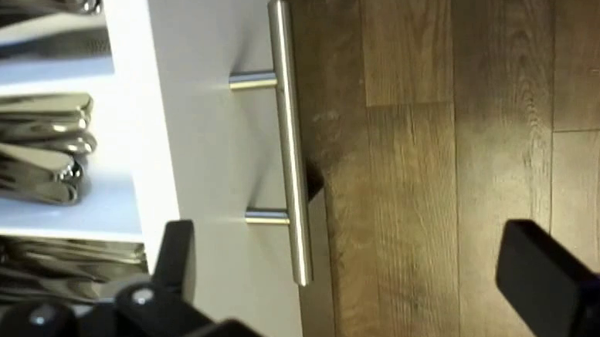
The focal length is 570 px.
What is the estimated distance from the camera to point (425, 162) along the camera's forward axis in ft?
3.498

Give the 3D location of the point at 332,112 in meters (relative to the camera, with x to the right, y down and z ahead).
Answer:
(0.060, -0.105, 1.091)

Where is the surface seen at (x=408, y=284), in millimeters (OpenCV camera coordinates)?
(215, 233, 1149)

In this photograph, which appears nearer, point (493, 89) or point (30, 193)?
point (30, 193)

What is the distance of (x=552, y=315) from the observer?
0.139 m

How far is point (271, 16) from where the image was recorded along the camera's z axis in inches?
10.91

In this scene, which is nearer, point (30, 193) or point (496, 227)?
point (30, 193)

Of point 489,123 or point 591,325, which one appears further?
point 489,123

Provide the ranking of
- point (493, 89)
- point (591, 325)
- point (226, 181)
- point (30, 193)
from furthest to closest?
1. point (493, 89)
2. point (30, 193)
3. point (226, 181)
4. point (591, 325)

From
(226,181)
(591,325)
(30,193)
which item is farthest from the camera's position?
(30,193)

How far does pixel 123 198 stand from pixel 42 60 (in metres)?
0.104

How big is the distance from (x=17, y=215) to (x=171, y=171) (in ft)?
0.668

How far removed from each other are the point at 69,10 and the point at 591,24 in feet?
2.775

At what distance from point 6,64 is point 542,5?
2.749ft

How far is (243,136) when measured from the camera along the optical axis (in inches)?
12.63

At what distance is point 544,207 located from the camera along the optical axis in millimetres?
1022

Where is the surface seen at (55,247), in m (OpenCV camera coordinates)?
(-0.186, 0.060, 0.414)

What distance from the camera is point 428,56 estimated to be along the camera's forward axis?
3.315 ft

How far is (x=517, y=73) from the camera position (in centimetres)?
97.7

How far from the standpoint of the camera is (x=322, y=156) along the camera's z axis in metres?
1.123

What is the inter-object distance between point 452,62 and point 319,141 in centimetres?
27.9

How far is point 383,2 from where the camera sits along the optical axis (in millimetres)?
1010

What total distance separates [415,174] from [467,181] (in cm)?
9.0
